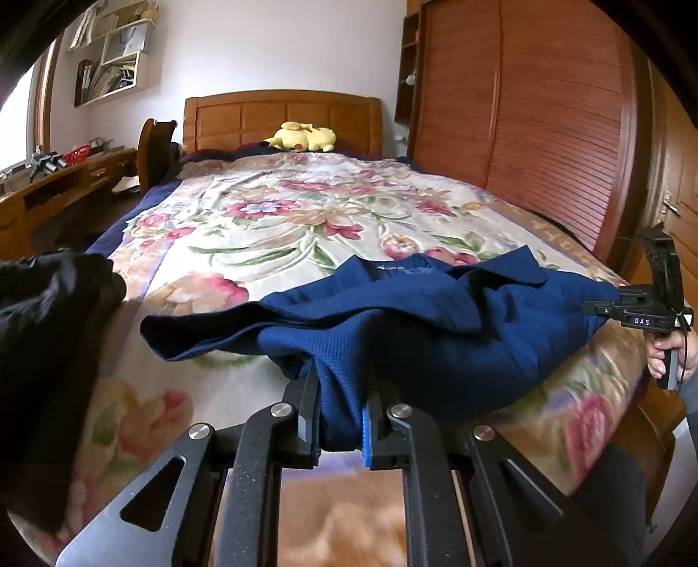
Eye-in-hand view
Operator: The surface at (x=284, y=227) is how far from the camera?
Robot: Its depth is about 55.2 centimetres.
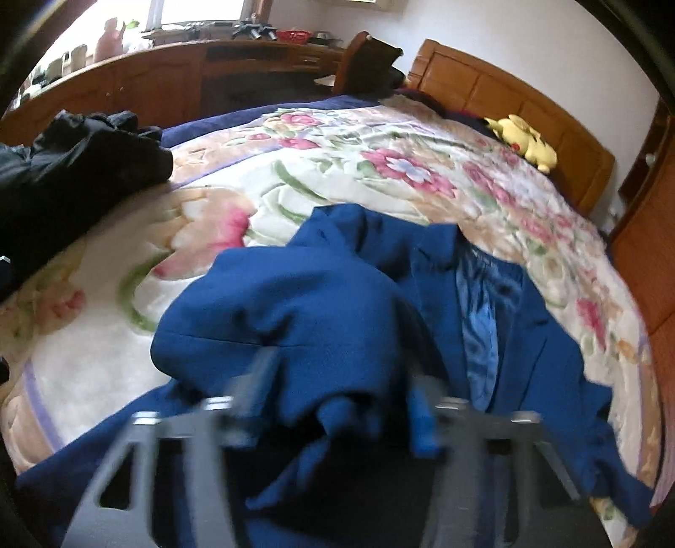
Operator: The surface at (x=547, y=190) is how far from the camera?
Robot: Its depth is about 84.6 centimetres.
